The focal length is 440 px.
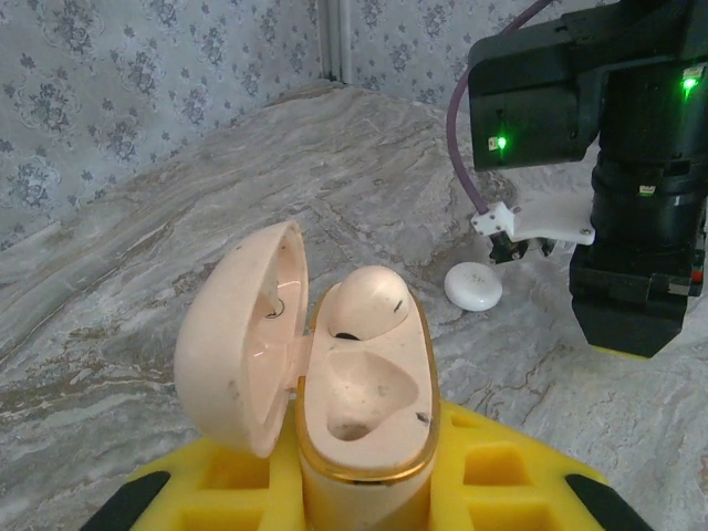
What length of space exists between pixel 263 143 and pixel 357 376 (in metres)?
0.570

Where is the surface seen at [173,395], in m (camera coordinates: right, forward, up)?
(-0.138, 0.319, -0.096)

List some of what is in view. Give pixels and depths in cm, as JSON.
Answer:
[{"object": "charging case", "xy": [365, 387], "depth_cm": 7.2}]

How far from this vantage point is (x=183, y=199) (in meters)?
0.502

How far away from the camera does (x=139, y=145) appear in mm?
558

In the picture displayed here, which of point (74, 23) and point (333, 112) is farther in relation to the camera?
point (333, 112)

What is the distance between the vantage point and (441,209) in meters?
0.480

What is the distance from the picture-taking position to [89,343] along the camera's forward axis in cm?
35.4

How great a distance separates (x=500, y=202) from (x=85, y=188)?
48.4cm

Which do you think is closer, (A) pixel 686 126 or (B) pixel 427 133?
(A) pixel 686 126

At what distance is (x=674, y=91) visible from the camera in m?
0.200

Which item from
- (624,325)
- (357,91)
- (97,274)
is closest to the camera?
(624,325)

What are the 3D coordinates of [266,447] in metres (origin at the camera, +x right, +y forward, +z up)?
(-0.013, 0.062, -0.026)

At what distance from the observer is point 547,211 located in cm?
29.8

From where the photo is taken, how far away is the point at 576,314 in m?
0.285

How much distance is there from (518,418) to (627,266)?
0.418 feet

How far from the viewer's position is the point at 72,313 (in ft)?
1.242

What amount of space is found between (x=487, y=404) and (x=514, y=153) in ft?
0.584
